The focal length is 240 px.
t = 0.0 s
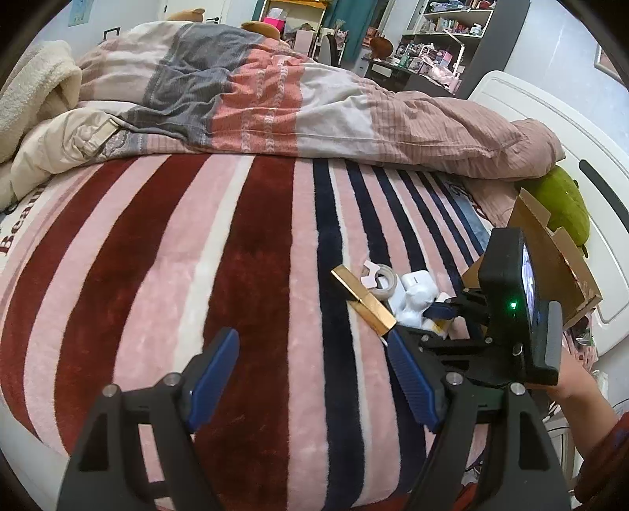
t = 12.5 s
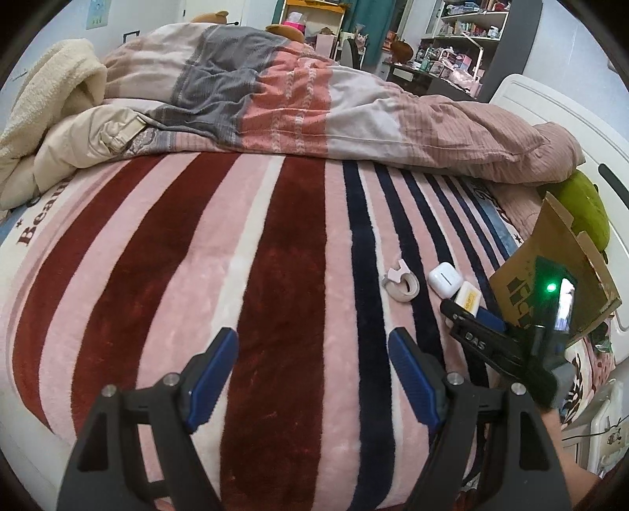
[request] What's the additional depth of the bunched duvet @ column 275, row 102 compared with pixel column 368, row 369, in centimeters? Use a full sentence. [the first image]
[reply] From the camera, the bunched duvet @ column 275, row 102 is more distant than pixel column 368, row 369 by 15.2 centimeters.
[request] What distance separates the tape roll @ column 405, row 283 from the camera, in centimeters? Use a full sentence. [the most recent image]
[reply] The tape roll @ column 405, row 283 sits 26.3 centimeters from the camera.
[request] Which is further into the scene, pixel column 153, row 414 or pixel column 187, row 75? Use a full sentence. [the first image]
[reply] Depth comparison of pixel column 153, row 414 and pixel column 187, row 75: the farther is pixel column 187, row 75.
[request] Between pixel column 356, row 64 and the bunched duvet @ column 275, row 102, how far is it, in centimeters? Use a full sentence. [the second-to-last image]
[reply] The distance of the bunched duvet @ column 275, row 102 from pixel column 356, row 64 is about 253.2 centimeters.
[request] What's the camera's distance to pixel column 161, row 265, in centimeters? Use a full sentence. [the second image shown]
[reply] Relative to the camera, pixel column 161, row 265 sits at a depth of 20.6 centimeters.
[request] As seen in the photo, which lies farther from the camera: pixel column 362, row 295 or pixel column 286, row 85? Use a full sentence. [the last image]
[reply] Between pixel column 362, row 295 and pixel column 286, row 85, the greater distance from the camera belongs to pixel column 286, row 85.
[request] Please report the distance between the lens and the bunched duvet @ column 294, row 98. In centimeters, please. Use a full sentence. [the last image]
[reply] Measured from the camera, the bunched duvet @ column 294, row 98 is 36.1 centimeters away.
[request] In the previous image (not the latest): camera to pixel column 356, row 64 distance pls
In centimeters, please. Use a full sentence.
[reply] Pixel column 356, row 64 lies at roughly 192.5 centimeters from the camera.
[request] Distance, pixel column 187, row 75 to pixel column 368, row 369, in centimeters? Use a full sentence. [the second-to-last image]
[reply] The 3D distance between pixel column 187, row 75 and pixel column 368, row 369 comes to 56.5 centimeters.
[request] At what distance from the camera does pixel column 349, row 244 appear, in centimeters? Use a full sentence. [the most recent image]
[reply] The estimated depth of pixel column 349, row 244 from the camera is 28.5 centimeters.
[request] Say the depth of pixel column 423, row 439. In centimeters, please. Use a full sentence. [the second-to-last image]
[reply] The distance between the lens and pixel column 423, row 439 is 17.0 centimeters.
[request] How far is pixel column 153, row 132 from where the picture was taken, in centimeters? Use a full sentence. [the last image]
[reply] From the look of it, pixel column 153, row 132 is 31.5 centimeters from the camera.
